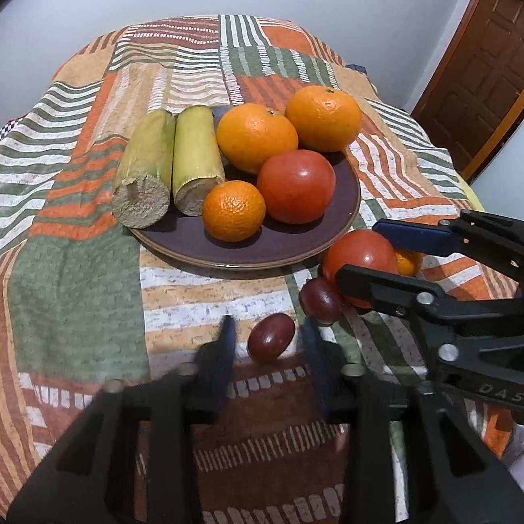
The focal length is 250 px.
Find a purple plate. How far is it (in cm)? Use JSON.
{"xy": [291, 250], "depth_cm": 14.4}
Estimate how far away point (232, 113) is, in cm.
15.5
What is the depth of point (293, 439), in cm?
8.9
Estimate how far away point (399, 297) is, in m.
0.096
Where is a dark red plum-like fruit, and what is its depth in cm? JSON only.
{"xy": [271, 339], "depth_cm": 11.3}
